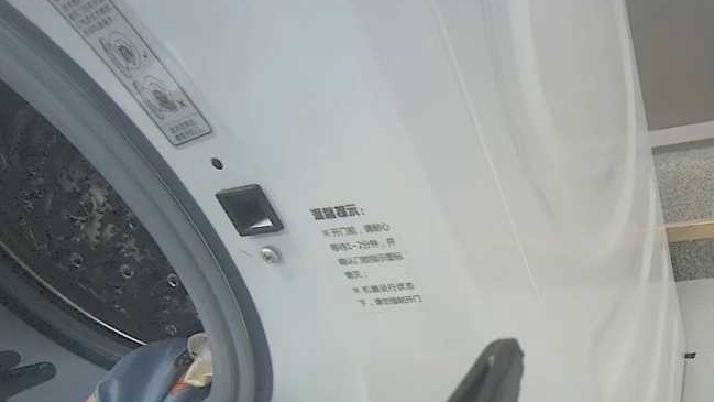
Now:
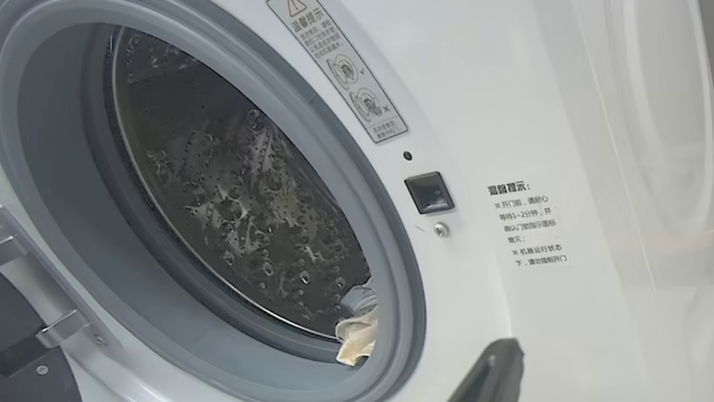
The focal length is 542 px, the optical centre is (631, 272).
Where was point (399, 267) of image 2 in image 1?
[227, 295]
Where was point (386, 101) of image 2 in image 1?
[181, 94]
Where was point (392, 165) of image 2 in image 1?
[199, 175]
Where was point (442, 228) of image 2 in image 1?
[272, 253]
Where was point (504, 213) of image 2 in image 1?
[336, 242]
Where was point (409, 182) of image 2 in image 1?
[223, 196]
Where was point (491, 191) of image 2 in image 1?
[315, 215]
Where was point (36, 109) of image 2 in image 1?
out of view
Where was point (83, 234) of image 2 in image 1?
out of view
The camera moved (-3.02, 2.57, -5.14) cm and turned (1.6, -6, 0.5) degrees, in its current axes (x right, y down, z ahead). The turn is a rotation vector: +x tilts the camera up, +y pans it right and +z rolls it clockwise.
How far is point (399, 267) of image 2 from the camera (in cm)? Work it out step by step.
Same point in image 1: (227, 295)
Lens distortion: too large to triangulate
Depth by eye ≈ 34.3 cm
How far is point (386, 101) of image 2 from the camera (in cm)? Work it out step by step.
Same point in image 1: (181, 94)
Lens distortion: too large to triangulate
Depth by eye ≈ 28.1 cm
